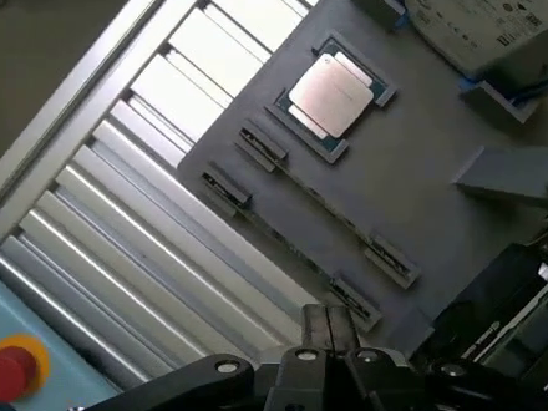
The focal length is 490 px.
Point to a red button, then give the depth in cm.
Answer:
(5, 371), 28.4 cm

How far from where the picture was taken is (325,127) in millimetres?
303

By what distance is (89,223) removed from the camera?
34.2 centimetres

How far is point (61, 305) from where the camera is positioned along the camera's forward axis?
34.4 cm

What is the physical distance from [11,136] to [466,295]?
1.19 m

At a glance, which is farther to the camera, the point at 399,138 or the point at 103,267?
the point at 103,267

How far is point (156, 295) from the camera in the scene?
34.2 centimetres

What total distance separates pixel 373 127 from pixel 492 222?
0.328 feet

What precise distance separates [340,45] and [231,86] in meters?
0.08

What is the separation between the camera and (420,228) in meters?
0.32

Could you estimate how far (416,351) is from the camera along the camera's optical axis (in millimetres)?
287

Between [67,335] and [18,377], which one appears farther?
[67,335]

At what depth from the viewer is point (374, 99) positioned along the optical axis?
0.997ft

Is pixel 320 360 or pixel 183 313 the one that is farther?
pixel 183 313

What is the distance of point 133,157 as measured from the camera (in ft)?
1.10

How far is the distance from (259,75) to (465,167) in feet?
0.48

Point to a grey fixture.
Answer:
(422, 192)

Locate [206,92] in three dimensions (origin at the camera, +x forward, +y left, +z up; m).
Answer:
(0.328, 0.046, 0.076)

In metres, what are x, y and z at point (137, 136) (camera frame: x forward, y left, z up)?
(0.332, 0.092, 0.047)

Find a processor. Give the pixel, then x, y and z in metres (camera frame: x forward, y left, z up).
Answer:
[329, 95], at (0.301, -0.034, 0.068)
